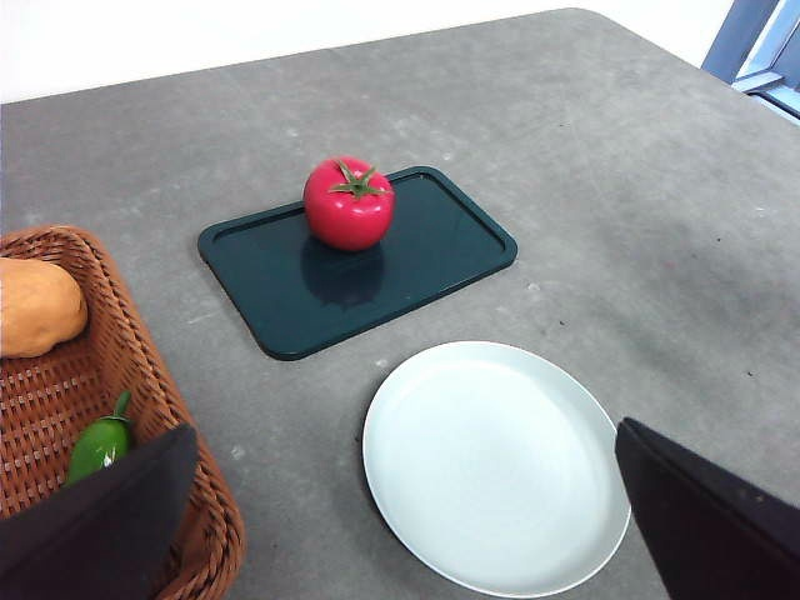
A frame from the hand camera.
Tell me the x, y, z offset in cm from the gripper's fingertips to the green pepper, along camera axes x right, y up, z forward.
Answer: (-17.4, -5.0, 20.3)
